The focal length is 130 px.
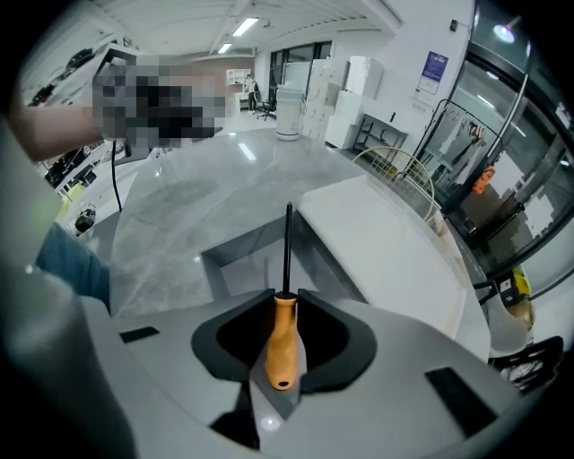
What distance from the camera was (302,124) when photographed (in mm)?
2851

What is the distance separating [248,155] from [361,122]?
2537 mm

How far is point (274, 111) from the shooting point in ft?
12.882

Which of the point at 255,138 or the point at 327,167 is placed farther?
the point at 255,138

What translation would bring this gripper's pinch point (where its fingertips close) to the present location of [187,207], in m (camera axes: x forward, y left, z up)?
(0.124, 0.190, 0.089)

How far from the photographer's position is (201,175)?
0.963 ft

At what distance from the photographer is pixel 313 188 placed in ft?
0.956

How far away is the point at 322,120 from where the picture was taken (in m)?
2.319

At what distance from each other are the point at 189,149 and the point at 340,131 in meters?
2.597

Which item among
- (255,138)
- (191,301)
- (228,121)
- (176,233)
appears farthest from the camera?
(228,121)

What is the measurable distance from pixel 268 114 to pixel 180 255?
18.527 ft

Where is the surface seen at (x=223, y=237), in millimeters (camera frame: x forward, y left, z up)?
(203, 102, -18)

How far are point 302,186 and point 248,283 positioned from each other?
0.224 metres

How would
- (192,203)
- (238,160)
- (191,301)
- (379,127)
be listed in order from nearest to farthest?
(191,301) → (192,203) → (238,160) → (379,127)

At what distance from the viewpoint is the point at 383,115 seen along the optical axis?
1.624 meters

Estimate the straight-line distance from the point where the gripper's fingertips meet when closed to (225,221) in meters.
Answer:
0.163

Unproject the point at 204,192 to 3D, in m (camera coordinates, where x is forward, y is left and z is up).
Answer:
(0.259, 0.180, 0.072)

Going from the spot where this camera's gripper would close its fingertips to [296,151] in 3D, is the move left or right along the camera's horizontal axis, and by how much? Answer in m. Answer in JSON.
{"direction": "right", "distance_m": 0.033}

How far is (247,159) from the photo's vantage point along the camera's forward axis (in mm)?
348

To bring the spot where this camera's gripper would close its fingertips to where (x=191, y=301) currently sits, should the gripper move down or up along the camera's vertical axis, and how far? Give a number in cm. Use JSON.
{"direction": "down", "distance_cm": 4.7}

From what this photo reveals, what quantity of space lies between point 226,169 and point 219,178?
0.039 m

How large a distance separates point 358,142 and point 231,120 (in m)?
4.126

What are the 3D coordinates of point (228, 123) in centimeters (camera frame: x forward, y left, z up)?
(356.3, 194.2, 332.8)

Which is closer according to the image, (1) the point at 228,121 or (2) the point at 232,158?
(2) the point at 232,158

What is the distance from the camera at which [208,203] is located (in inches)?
9.52

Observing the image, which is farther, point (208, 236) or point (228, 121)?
point (228, 121)

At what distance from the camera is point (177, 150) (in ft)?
1.237
